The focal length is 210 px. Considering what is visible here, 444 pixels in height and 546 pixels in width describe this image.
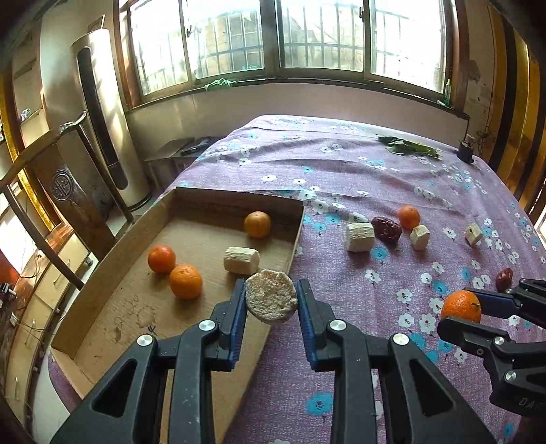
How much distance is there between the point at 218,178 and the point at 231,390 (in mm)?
341

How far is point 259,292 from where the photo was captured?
0.351 ft

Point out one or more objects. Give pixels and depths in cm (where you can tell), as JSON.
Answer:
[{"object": "cardboard box", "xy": [297, 232]}, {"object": "pale sugarcane chunk", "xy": [271, 296], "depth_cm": 10.6}]

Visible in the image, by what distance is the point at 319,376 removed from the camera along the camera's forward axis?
0.14 meters

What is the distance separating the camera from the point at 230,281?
0.22 meters

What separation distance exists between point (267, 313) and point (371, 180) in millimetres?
338

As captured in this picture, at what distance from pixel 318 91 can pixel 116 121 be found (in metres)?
1.55

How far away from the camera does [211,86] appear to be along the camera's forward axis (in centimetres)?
112.6

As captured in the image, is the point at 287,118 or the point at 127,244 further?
the point at 287,118

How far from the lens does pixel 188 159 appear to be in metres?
1.20

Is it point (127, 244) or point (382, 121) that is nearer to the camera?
point (127, 244)

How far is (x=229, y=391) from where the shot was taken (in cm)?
13.4

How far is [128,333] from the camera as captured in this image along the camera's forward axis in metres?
0.16

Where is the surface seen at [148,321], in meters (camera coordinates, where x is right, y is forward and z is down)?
(-0.129, 0.176, 0.095)

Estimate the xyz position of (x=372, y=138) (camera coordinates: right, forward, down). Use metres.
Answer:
(0.289, 0.514, -0.265)

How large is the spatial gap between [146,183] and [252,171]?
179.0cm

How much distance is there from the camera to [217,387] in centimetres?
13.6

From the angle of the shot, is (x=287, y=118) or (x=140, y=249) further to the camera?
(x=287, y=118)
